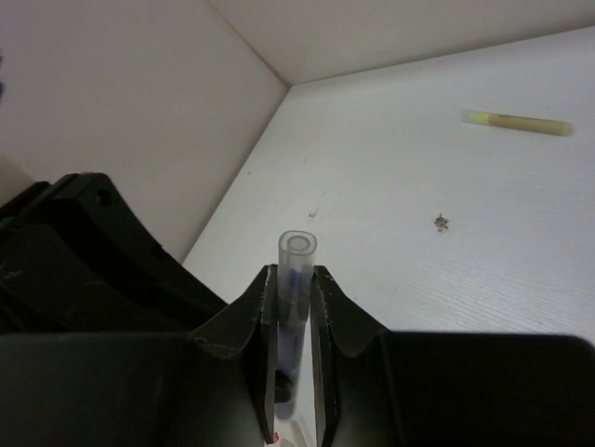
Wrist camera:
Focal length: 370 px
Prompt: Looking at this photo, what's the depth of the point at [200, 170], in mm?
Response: 741

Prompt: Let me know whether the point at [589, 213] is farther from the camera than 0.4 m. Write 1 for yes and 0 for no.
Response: 0

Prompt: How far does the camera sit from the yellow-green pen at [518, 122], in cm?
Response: 37.7

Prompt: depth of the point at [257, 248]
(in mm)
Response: 582

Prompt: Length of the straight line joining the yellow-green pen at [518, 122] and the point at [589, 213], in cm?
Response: 12.6

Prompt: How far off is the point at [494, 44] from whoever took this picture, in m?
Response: 0.471

